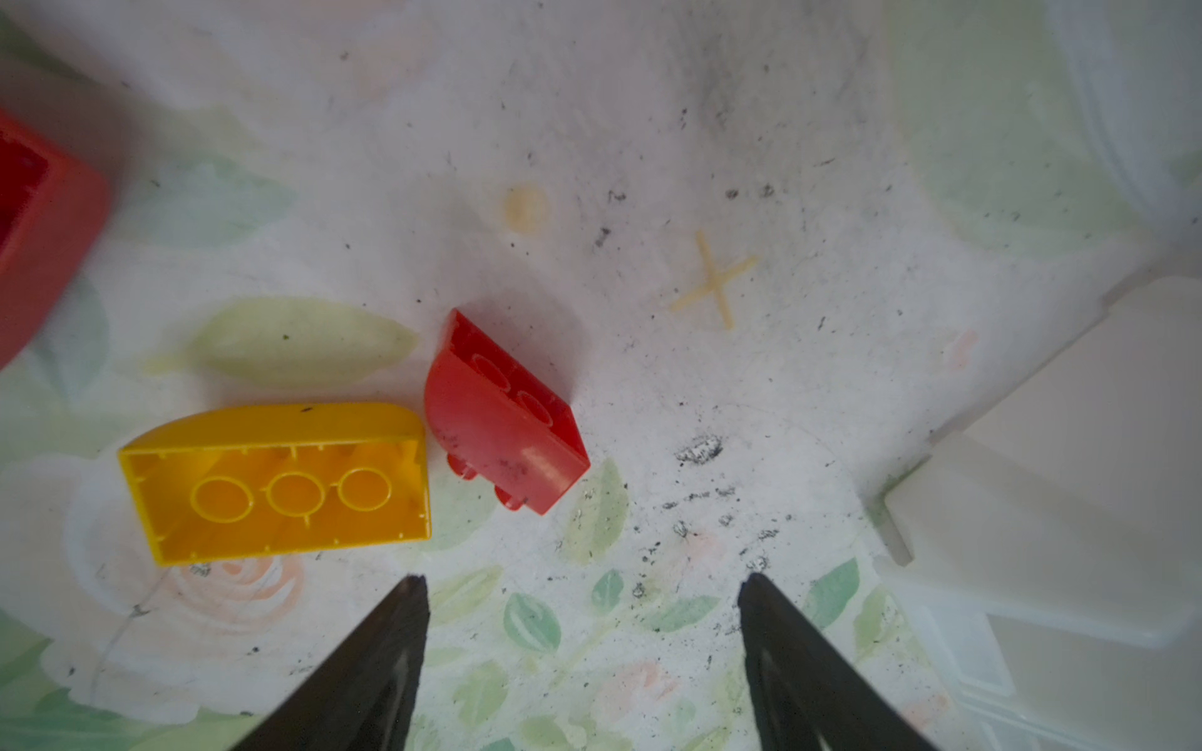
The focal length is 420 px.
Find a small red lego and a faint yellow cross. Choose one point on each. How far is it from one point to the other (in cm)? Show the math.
Small red lego: at (503, 426), depth ≈ 10.1 cm
Faint yellow cross: at (715, 280), depth ≈ 13.4 cm
Difference in the image plane ≈ 7.2 cm
Depth difference = 13.4 - 10.1 = 3.3 cm
Total distance = √(difference in the image plane² + depth difference²) = √(7.2² + 3.3²) = 7.9 cm
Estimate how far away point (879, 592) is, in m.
0.216
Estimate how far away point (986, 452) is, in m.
0.165
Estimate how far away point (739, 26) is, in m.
0.110
